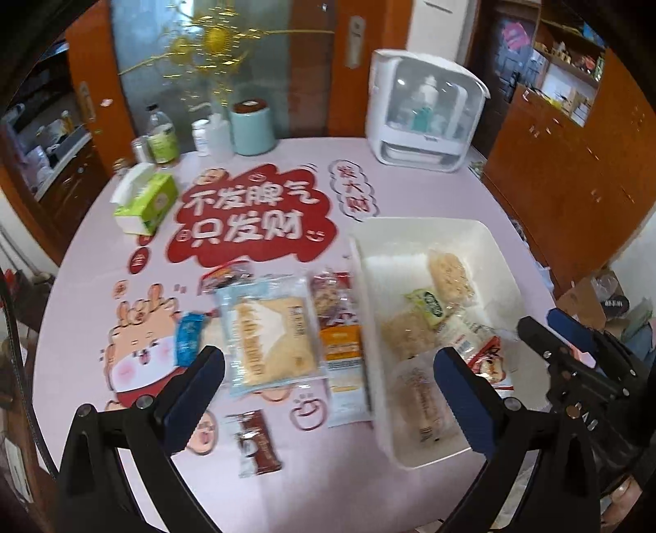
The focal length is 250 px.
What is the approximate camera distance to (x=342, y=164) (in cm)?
56.5

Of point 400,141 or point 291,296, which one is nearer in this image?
point 291,296

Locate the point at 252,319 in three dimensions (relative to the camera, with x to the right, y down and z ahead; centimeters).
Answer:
(-9.0, 5.0, 29.6)

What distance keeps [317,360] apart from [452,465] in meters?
0.24

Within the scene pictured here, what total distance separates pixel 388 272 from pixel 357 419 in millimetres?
227

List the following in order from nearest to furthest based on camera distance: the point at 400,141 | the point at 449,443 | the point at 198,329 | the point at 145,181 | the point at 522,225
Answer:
the point at 449,443 → the point at 198,329 → the point at 145,181 → the point at 400,141 → the point at 522,225

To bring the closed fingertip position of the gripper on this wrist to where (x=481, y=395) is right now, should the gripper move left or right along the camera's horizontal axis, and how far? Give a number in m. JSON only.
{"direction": "right", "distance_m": 0.054}

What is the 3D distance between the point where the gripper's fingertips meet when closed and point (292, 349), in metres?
0.18

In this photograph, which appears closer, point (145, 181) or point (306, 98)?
point (145, 181)

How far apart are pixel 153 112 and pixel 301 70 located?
403mm

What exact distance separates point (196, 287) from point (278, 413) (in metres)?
0.23

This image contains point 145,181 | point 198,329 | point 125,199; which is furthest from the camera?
point 145,181

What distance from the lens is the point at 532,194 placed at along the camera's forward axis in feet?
4.44

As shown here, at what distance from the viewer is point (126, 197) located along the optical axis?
0.35m

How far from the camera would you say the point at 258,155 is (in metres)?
0.57

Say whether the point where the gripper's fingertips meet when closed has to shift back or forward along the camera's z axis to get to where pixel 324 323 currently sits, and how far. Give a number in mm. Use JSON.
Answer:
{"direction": "forward", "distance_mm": 190}

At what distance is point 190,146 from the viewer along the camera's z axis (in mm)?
603

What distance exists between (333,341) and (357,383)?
6.0 centimetres

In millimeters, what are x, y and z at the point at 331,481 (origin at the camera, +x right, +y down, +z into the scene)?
(6, 245, 231)

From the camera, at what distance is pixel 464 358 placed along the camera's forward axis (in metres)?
0.29

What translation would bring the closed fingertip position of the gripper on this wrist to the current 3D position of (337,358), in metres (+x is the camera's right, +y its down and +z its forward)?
(0.013, 0.063, 0.164)

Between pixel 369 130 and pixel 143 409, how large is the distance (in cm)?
68.6

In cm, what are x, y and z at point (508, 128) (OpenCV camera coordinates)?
(149.3, -122.1, 138.3)

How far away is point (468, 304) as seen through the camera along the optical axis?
1.218 feet

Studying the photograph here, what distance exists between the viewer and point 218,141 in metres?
0.52

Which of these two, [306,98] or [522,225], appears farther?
[522,225]

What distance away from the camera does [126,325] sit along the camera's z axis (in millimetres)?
314
